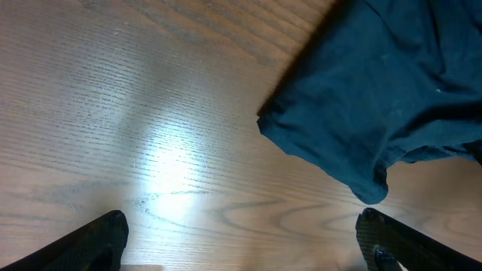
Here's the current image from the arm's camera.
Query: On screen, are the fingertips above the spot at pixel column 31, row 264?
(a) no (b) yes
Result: (b) yes
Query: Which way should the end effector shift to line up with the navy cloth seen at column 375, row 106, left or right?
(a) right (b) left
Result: (a) right
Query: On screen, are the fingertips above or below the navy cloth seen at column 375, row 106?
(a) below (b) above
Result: (a) below
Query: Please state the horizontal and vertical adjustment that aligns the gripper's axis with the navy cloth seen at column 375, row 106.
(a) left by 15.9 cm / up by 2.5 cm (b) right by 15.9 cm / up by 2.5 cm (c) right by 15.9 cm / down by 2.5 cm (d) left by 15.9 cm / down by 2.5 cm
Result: (c) right by 15.9 cm / down by 2.5 cm
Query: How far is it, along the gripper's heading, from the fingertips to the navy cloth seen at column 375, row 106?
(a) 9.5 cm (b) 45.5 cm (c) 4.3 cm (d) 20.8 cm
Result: (d) 20.8 cm
